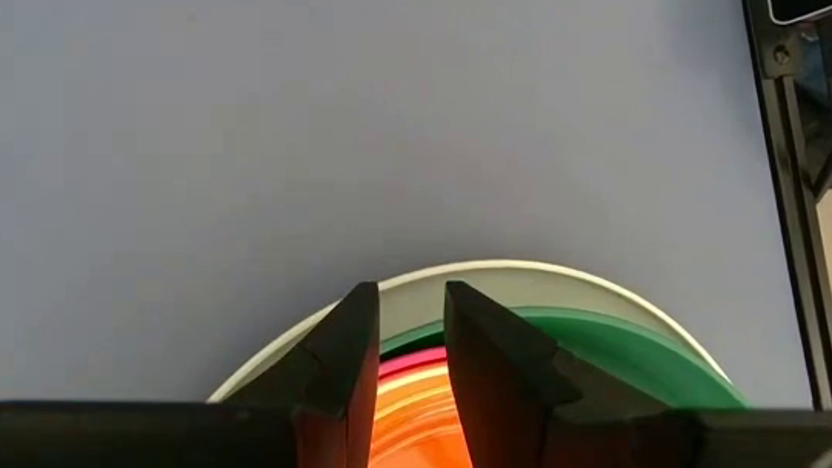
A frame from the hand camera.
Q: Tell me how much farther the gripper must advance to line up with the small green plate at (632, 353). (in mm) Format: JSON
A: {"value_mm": 52}
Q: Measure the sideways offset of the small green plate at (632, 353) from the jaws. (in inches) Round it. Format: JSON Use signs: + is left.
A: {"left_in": -3}
